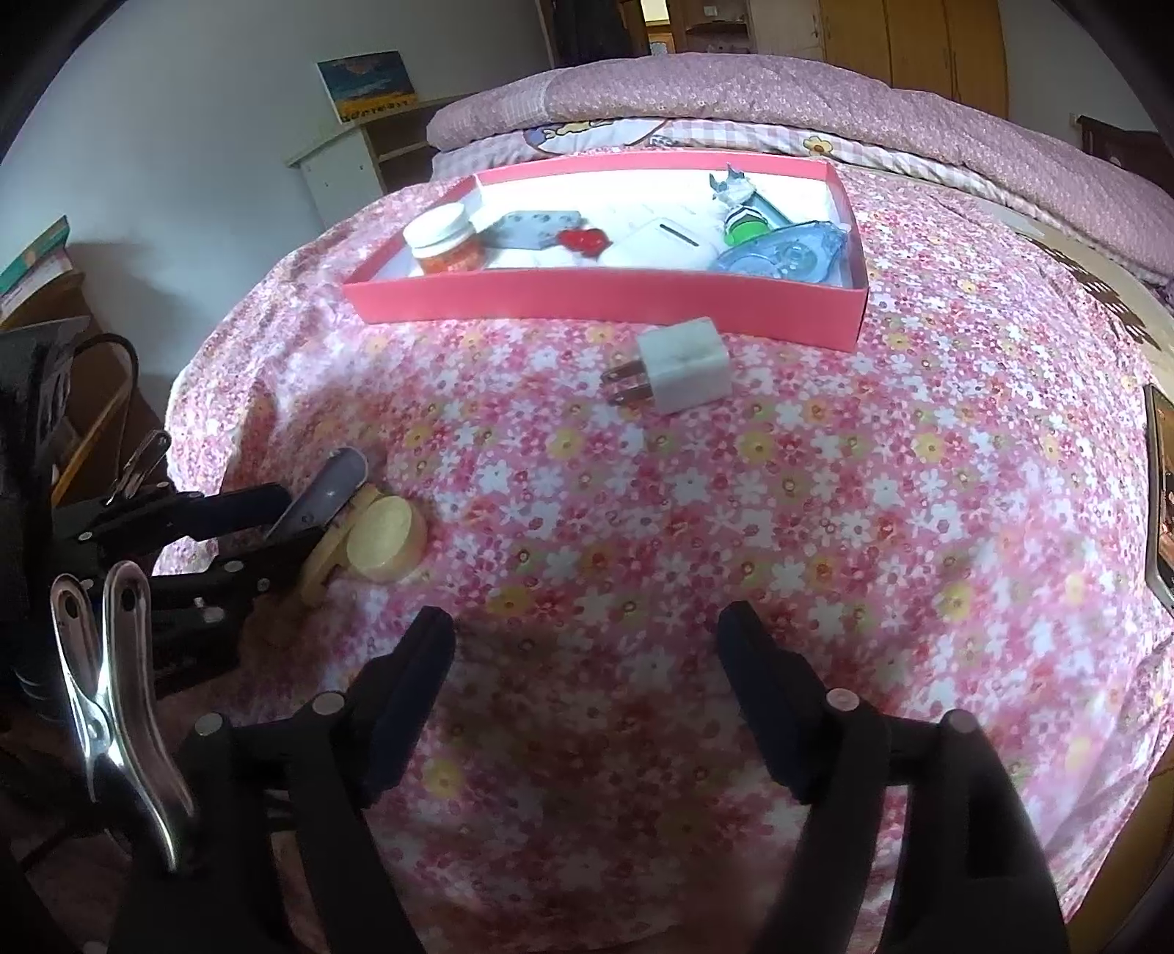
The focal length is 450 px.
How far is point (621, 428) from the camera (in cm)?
16.0
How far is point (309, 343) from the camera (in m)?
0.251
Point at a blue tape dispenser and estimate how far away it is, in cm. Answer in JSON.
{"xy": [786, 254], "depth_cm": 16.9}
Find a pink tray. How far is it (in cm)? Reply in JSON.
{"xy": [602, 298], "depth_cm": 18.4}
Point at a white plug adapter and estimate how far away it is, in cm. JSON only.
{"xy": [683, 364], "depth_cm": 14.2}
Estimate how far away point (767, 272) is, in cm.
16.9
